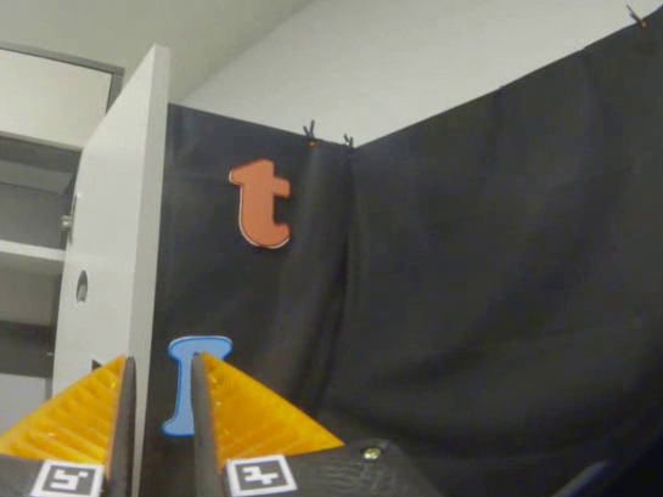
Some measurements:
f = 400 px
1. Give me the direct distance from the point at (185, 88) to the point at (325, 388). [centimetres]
~231 cm.
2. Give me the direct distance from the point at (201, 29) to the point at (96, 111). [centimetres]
~190 cm.
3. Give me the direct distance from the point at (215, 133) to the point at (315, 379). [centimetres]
~83 cm.
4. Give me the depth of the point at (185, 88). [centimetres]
~234 cm.
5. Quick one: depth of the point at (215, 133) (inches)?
~40 in.
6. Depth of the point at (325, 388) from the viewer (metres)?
~1.09 m.
